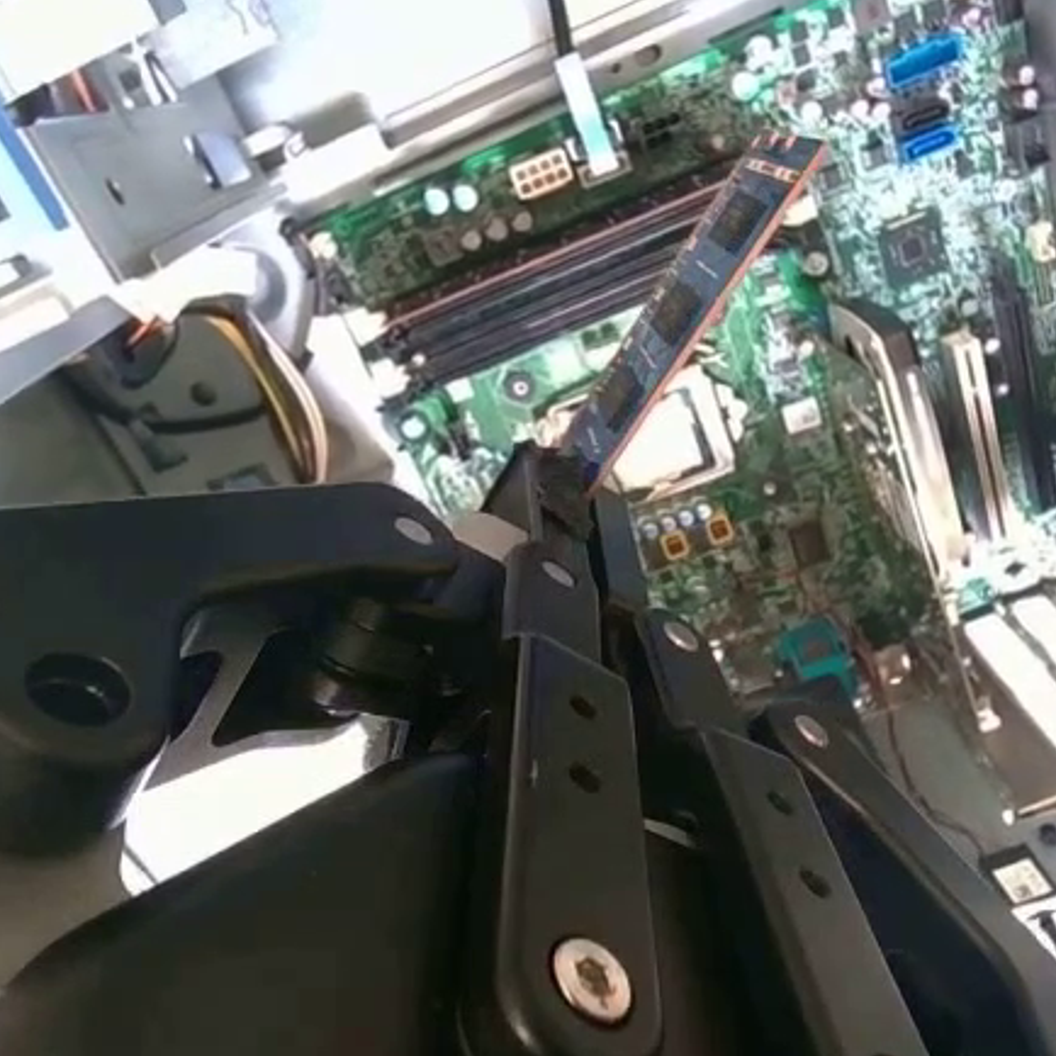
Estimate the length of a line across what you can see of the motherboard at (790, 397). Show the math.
Real size ~ 23.5 cm
Edge pixels: (645, 81), (900, 638)
Apparent size = sqrt((900 - 645)**2 + (638 - 81)**2) = 613 px
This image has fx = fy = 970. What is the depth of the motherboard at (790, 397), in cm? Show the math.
Depth = focal length * real size / apparent size = 970 * 23.5 / 613 = 37.2 cm
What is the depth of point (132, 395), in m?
0.37
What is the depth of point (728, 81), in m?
0.31
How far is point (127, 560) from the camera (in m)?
0.08
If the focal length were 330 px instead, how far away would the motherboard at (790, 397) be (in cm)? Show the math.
Depth = focal length * real size / apparent size = 330 * 23.5 / 613 = 12.7 cm
